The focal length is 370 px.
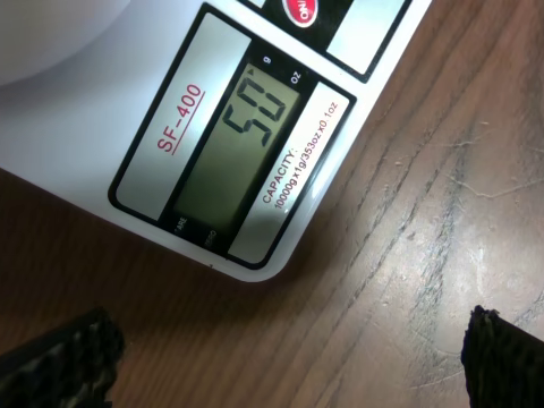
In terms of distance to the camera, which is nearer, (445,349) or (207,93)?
(207,93)

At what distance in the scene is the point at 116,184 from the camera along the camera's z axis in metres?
0.120

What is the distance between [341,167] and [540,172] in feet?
0.274

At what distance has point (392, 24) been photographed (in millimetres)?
121

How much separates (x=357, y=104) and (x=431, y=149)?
0.040m

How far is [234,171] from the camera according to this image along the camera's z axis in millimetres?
124

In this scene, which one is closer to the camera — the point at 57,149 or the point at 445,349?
the point at 57,149

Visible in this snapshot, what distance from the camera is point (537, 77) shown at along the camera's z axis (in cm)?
13.9

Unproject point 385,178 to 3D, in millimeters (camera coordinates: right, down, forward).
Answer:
(45, -10, 143)

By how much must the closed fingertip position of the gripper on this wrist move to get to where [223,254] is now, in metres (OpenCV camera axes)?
(-0.022, -0.017, 0.033)

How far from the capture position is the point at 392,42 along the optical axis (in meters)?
0.122

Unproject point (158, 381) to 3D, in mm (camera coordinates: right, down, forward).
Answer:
(-46, 72, 152)

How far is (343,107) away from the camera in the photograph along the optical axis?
0.124 metres

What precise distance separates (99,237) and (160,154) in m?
0.048

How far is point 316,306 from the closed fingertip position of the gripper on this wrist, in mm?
56

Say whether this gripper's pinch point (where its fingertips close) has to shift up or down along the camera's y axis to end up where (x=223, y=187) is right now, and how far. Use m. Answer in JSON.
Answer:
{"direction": "up", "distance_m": 0.039}

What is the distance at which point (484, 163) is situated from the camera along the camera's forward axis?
143 millimetres

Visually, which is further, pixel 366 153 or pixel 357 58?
pixel 366 153

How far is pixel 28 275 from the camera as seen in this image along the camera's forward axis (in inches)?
5.74

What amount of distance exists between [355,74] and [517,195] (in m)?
0.087

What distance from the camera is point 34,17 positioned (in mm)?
104

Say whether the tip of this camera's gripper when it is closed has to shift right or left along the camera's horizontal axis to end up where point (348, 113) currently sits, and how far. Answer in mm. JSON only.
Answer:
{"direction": "right", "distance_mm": 21}

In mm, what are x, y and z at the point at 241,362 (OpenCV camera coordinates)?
(-12, 65, 152)

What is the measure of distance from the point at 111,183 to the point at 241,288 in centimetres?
6.3
